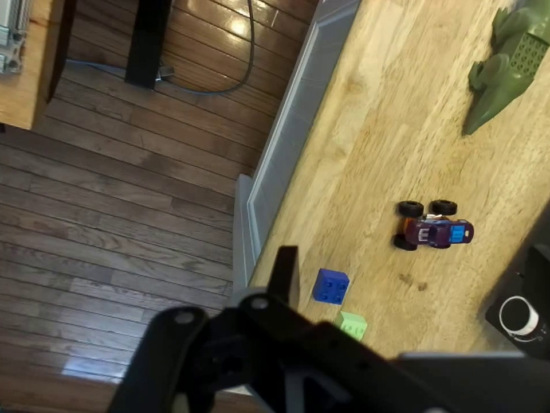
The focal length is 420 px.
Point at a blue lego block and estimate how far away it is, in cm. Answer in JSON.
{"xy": [333, 281], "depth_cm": 46.5}
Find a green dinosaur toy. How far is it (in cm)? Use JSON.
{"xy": [523, 27], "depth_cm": 39.6}
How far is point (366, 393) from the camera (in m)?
0.076
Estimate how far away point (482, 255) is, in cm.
52.7
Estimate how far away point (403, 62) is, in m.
0.426
